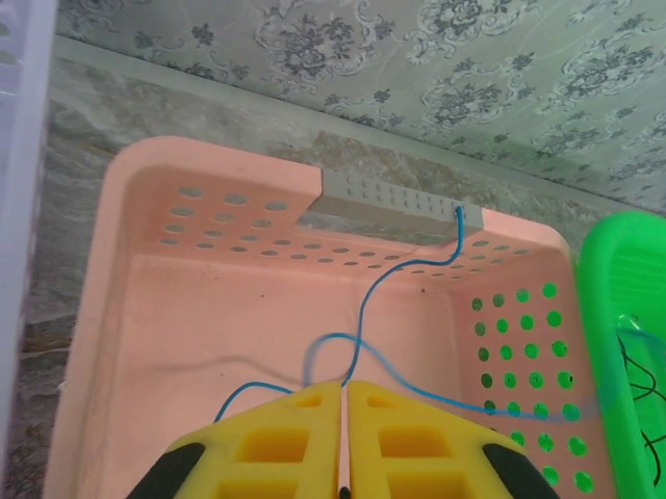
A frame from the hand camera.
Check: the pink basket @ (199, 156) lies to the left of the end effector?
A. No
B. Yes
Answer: B
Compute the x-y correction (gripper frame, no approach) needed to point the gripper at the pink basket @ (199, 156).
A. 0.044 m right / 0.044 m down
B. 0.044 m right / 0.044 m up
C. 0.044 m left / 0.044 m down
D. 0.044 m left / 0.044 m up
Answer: D
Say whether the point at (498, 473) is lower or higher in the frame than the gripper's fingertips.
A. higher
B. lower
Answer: B
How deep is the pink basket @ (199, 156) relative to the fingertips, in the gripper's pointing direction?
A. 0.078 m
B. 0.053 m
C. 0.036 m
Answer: B
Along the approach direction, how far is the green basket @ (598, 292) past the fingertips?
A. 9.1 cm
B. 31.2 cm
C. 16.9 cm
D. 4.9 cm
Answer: A
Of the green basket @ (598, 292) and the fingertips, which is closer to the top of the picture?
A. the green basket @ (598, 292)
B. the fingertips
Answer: A
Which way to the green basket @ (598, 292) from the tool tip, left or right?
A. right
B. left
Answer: A
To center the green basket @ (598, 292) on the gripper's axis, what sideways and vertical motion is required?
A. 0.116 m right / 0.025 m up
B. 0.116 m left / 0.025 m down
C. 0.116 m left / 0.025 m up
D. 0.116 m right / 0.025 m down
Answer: D
